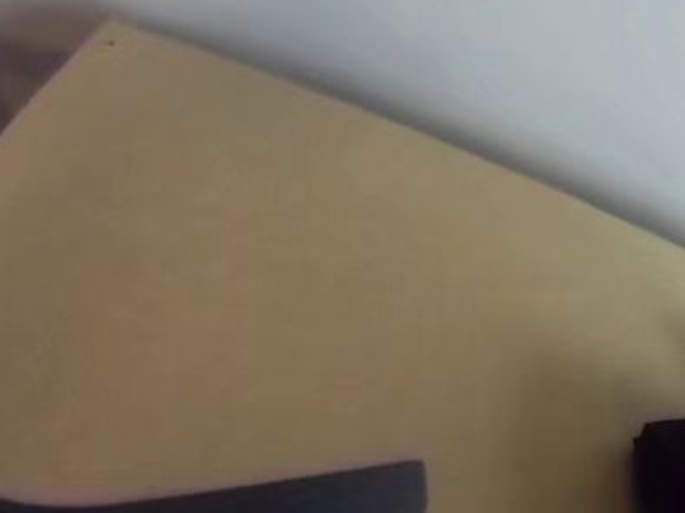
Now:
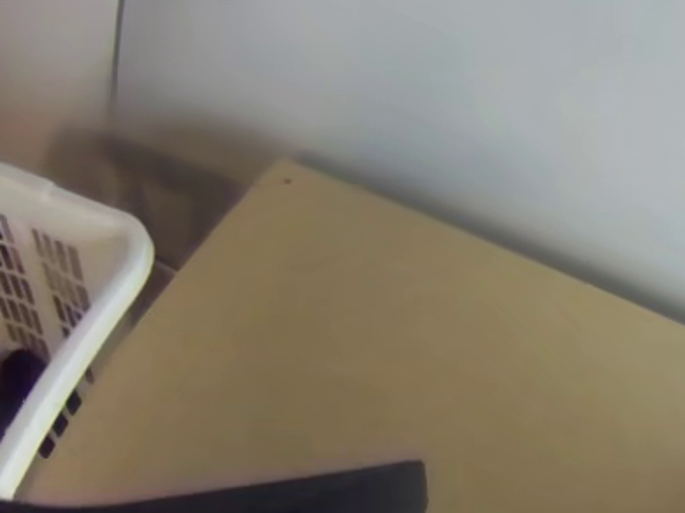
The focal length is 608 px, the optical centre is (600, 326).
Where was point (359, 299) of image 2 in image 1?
[165, 155]
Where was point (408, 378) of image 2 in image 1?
[205, 235]
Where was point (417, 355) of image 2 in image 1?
[218, 210]
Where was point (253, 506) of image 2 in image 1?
on the gripper
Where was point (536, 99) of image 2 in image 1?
out of view
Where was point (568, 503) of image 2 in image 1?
[372, 369]
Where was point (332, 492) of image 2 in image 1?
on the gripper
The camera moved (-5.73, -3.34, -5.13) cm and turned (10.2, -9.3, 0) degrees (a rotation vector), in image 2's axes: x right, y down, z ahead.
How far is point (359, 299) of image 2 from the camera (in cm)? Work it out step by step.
Match in image 1: (165, 155)
Lens distortion: too large to triangulate
Estimated depth ≈ 44.0 cm
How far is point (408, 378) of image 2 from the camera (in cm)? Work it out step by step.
Match in image 1: (205, 235)
Lens distortion: too large to triangulate
Estimated depth ≈ 41.4 cm
